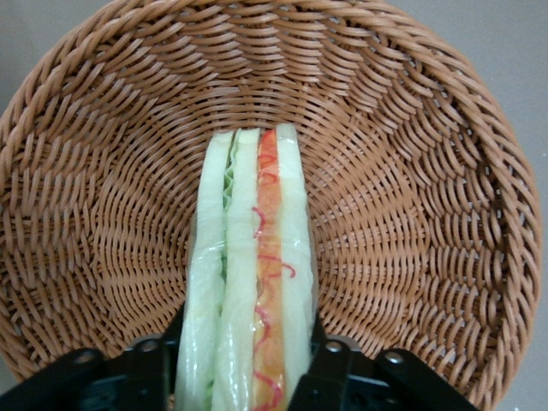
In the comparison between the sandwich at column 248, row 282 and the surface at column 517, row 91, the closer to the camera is the sandwich at column 248, row 282.
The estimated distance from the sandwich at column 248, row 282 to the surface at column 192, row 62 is 13.0 centimeters.
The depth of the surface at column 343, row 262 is 21.0 centimeters.
